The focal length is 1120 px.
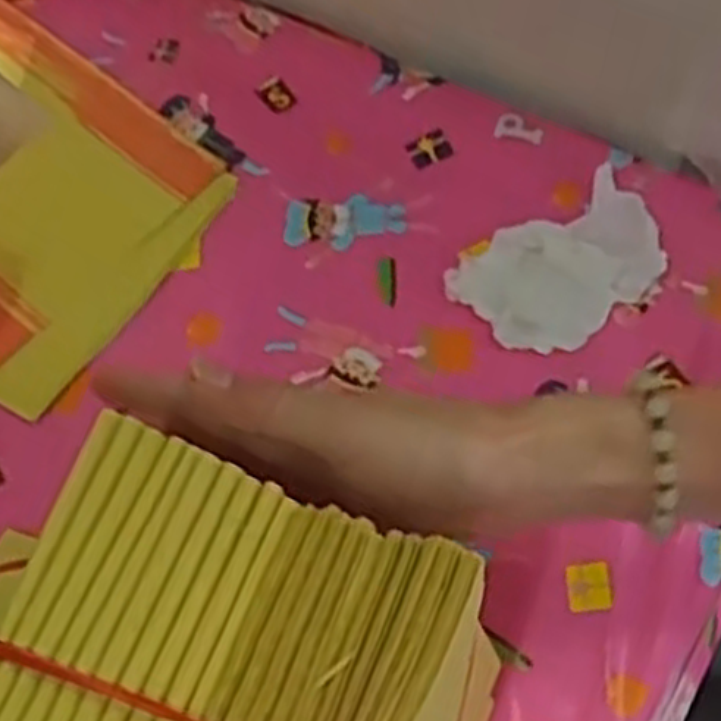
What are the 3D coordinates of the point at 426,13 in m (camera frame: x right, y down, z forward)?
(0.035, -0.174, 0.600)

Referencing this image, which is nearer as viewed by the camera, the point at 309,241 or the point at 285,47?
the point at 309,241

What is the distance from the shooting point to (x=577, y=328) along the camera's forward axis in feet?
1.68

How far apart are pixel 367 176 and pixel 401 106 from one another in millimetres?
48

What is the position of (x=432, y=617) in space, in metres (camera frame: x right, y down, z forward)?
(0.022, 0.077, 0.328)

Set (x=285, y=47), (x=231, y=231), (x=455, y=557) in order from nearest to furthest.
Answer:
1. (x=455, y=557)
2. (x=231, y=231)
3. (x=285, y=47)

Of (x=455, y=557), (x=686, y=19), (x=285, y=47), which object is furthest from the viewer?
(x=285, y=47)

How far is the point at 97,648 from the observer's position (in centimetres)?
33.4

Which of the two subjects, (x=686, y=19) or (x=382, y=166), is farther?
(x=382, y=166)

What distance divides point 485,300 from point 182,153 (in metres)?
0.18

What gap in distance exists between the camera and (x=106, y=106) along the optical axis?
0.62 m

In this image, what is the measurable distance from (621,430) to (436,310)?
17.8 cm

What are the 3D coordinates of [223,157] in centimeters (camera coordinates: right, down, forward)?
(-6.9, -10.1, 59.6)

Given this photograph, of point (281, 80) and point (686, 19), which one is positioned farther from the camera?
point (281, 80)

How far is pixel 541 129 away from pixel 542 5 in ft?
0.19

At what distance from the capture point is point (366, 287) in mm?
547

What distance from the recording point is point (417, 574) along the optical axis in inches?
13.32

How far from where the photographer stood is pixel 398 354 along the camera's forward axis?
52.8 centimetres

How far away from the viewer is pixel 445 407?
0.37 meters

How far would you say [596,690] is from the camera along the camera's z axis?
438mm

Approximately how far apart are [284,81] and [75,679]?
0.38 m

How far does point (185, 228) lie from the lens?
0.57 m

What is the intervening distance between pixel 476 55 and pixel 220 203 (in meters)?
0.15
